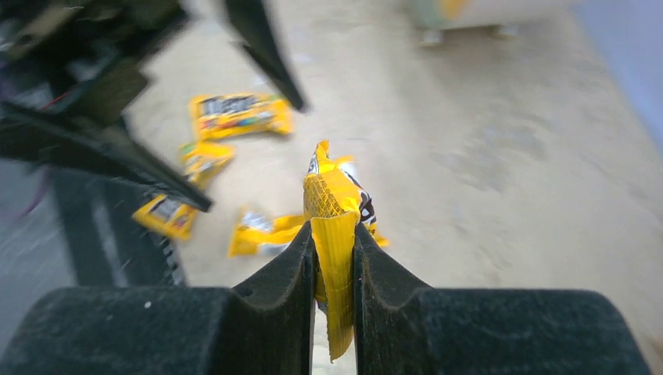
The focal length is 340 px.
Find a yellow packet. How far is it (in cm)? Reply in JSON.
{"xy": [238, 113], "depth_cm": 44.2}
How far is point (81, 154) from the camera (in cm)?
15.0
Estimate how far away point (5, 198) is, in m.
0.407
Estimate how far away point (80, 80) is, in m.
0.163
